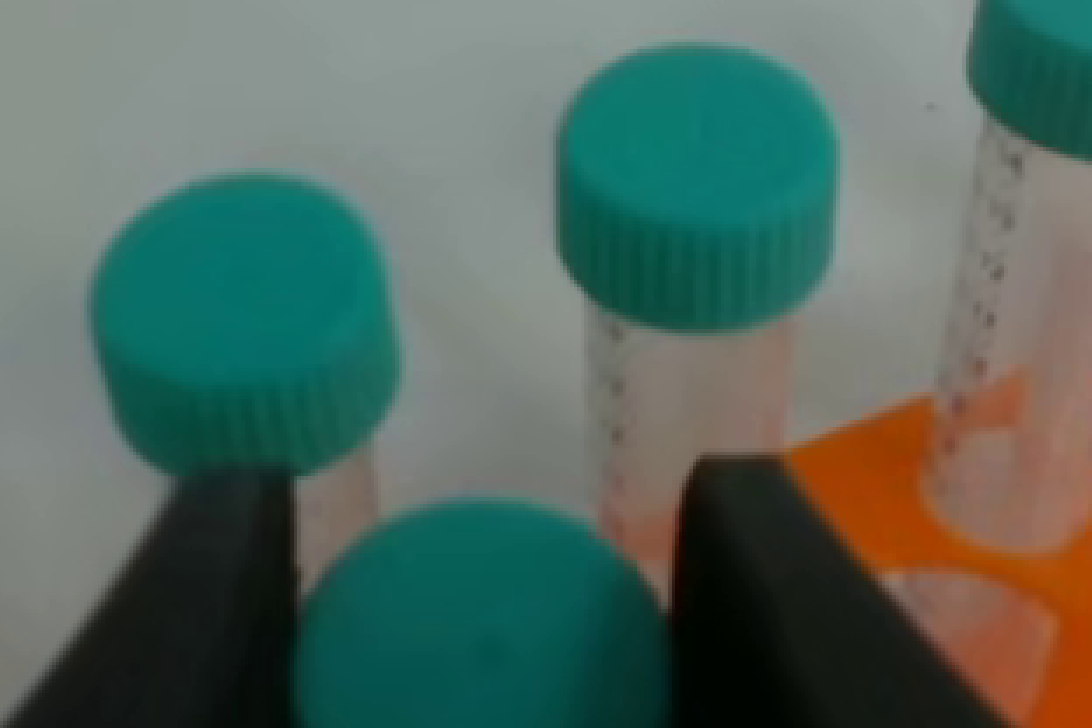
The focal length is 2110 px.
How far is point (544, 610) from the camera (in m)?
0.112
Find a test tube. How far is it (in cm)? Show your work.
Location: (484, 701)
Endpoints: (295, 712), (670, 712)
Size in the image = 670 - 295 = 375 px
True size: about 1.9 cm
Distance = focal length * true size / size in the image = 2110 * 1.9 / 375 = 10.7 cm
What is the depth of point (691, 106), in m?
0.162
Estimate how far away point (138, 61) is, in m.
0.360
